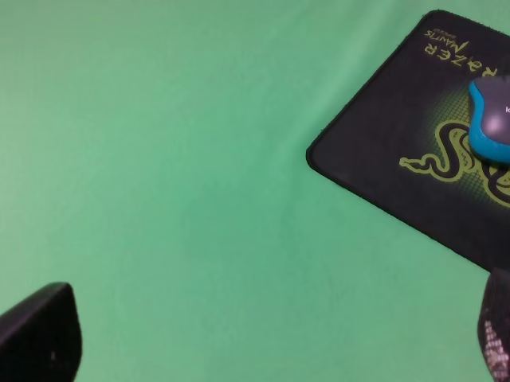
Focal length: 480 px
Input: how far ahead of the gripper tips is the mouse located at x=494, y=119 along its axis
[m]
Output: 0.289 m.
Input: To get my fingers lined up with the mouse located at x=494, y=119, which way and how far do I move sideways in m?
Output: 0.192 m to the right.
